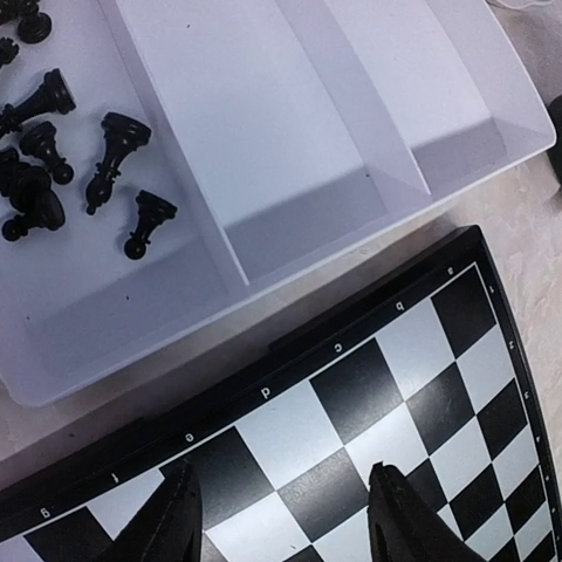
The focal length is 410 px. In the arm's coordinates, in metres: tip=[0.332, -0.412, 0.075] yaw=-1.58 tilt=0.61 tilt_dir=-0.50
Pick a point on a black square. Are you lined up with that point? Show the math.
Black square: pixel (356, 391)
Spot straight below the gripper: (240, 435)
Gap right in the picture: about 0.046 m
Gap up in the picture: about 0.011 m
Picture right, in the arm's axes = (cos(yaw), sin(yaw)) = (cos(-1.58), sin(-1.58)) = (-0.009, -1.000)
Picture up, in the arm's axes = (-sin(yaw), cos(yaw)) = (1.000, -0.009)
Move = gap right * picture right + gap up * picture up = 0.046 * (-0.009, -1.000) + 0.011 * (1.000, -0.009) = (0.011, -0.046) m
New position = tip + move = (0.332, -0.412) + (0.011, -0.046) = (0.343, -0.458) m
Length of the move = sqrt(0.011^2 + (-0.046)^2) = 0.047 m
Lined up (within 0.02 m)? 0.047 >= 0.02, so no
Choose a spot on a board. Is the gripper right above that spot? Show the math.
Board: pixel (409, 379)
Spot straight below the gripper: (240, 435)
Gap right in the picture: about 0.071 m
Gap up in the picture: about 0.014 m
Picture right, in the arm's axes = (cos(yaw), sin(yaw)) = (cos(-1.58), sin(-1.58)) = (-0.009, -1.000)
Picture up, in the arm's axes = (-sin(yaw), cos(yaw)) = (1.000, -0.009)
Move = gap right * picture right + gap up * picture up = 0.071 * (-0.009, -1.000) + 0.014 * (1.000, -0.009) = (0.013, -0.071) m
New position = tip + move = (0.332, -0.412) + (0.013, -0.071) = (0.345, -0.483) m
Length of the move = sqrt(0.013^2 + (-0.071)^2) = 0.072 m
Lined up (within 0.02 m)? 0.072 >= 0.02, so no
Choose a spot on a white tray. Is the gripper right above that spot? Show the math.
White tray: pixel (317, 122)
Spot straight below the gripper: (240, 435)
Gap right in the picture: about 0.039 m
Gap up in the picture: about 0.125 m
Picture right, in the arm's axes = (cos(yaw), sin(yaw)) = (cos(-1.58), sin(-1.58)) = (-0.009, -1.000)
Picture up, in the arm's axes = (-sin(yaw), cos(yaw)) = (1.000, -0.009)
Move = gap right * picture right + gap up * picture up = 0.039 * (-0.009, -1.000) + 0.125 * (1.000, -0.009) = (0.125, -0.040) m
New position = tip + move = (0.332, -0.412) + (0.125, -0.040) = (0.457, -0.452) m
Length of the move = sqrt(0.125^2 + (-0.040)^2) = 0.131 m
Lined up (within 0.02 m)? 0.131 >= 0.02, so no
